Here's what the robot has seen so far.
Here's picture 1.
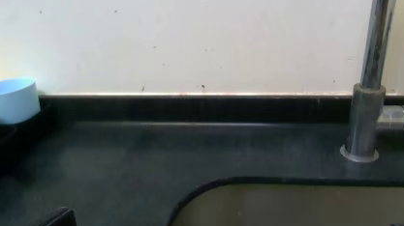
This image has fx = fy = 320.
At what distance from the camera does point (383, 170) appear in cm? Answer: 33.5 centimetres
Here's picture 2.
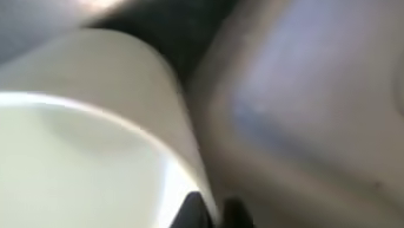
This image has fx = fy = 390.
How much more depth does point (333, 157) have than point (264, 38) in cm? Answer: 2.3 centimetres
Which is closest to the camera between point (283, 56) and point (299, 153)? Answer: point (283, 56)
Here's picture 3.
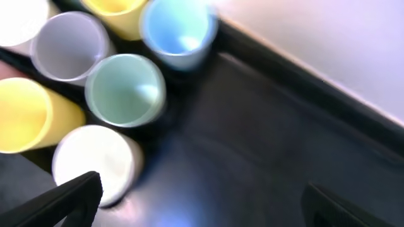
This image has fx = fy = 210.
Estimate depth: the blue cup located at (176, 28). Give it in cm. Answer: 23.7 centimetres
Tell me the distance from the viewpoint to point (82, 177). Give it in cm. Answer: 8.6 centimetres
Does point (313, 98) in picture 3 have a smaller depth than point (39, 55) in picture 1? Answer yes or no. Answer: yes
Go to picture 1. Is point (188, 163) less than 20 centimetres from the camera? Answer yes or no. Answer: no
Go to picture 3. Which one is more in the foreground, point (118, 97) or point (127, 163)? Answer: point (127, 163)
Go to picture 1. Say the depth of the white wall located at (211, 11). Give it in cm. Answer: 42.4 centimetres
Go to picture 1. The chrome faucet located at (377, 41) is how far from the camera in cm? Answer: 32.0 centimetres
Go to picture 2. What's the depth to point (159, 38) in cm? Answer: 14.2 centimetres
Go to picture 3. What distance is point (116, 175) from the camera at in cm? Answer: 18.5 centimetres
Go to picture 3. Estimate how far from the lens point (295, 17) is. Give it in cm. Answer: 29.3 centimetres
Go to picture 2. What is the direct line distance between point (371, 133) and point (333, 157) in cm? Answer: 1.8 centimetres
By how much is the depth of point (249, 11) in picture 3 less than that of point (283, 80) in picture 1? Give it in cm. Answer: 15.1 centimetres
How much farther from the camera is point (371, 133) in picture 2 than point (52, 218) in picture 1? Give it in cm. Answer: 6.3 centimetres
